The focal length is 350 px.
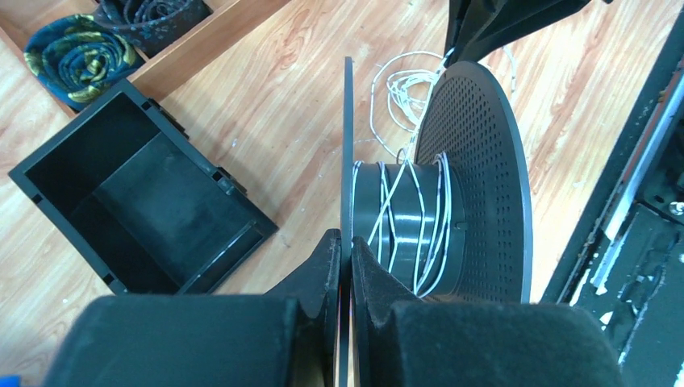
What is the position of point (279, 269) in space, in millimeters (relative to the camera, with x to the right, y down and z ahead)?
(-68, 72, 346)

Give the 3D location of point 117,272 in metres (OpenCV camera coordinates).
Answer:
(-0.181, 0.059, 0.270)

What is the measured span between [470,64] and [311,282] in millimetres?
142

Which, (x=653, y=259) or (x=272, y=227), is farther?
(x=653, y=259)

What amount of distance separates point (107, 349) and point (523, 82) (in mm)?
450

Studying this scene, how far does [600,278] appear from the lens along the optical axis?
354 millimetres

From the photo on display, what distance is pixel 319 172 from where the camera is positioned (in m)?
0.366

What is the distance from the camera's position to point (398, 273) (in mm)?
185

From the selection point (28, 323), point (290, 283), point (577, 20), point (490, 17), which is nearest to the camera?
point (290, 283)

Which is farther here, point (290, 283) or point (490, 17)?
point (490, 17)

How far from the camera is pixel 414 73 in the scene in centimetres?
39.2

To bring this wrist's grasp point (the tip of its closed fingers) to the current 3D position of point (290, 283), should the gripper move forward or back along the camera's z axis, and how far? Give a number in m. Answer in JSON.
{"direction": "back", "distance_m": 0.059}

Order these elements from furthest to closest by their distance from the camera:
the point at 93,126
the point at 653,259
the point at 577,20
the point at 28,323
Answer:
the point at 577,20
the point at 653,259
the point at 28,323
the point at 93,126

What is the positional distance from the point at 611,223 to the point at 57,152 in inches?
21.00

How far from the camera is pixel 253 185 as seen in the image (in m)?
0.361

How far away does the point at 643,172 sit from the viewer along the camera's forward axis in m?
0.375

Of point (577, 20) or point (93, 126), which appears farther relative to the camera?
point (577, 20)

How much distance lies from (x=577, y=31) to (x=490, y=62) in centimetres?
12.0

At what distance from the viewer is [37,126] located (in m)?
0.367

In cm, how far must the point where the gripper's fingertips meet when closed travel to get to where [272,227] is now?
18.2

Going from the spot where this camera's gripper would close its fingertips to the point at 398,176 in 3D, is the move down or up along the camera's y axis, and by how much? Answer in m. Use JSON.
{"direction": "up", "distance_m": 0.030}

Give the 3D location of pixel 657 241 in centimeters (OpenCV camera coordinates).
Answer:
(32.5, 4.7, 36.1)

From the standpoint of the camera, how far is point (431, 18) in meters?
0.408

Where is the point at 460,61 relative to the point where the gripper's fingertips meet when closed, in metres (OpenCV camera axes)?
(0.061, -0.091, 0.037)

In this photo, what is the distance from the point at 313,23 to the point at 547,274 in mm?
374

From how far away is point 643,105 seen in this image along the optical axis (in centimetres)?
39.6

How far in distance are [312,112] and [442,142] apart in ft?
0.672
